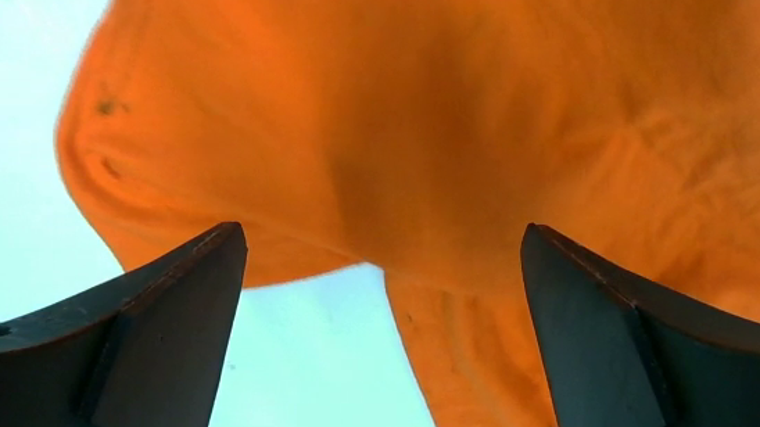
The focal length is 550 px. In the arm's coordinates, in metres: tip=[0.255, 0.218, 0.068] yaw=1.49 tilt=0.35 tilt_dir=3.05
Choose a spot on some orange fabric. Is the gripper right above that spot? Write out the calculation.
Orange fabric: pixel (390, 47)
Where the gripper would land: (381, 139)
Error right in the image ≈ 0.003 m
Error up in the image ≈ 0.033 m
Image right, in the arm's axes = (cos(yaw), sin(yaw)) = (cos(1.49), sin(1.49)) = (0.081, 0.997)
Image up, in the arm's axes = (-sin(yaw), cos(yaw)) = (-0.997, 0.081)
Move = error right × image right + error up × image up = 0.003 × (0.081, 0.997) + 0.033 × (-0.997, 0.081) = (-0.033, 0.006) m
New position = tip + move = (0.255, 0.218) + (-0.033, 0.006) = (0.222, 0.224) m
Length of the move = √((-0.033)² + 0.006²) = 0.034 m
Lined up (within 0.02 m)? 0.034 ≥ 0.02, so no
